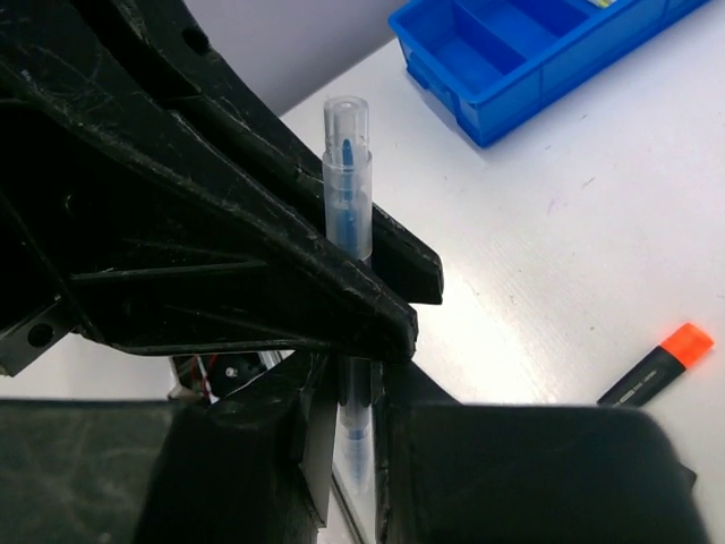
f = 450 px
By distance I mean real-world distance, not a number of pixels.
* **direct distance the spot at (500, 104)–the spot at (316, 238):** 44.8 cm
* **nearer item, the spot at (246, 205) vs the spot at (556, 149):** the spot at (246, 205)
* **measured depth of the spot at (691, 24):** 50.6 cm
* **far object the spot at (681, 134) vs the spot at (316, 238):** the spot at (681, 134)
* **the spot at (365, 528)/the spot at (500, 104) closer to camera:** the spot at (365, 528)
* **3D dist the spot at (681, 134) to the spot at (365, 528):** 50.6 cm
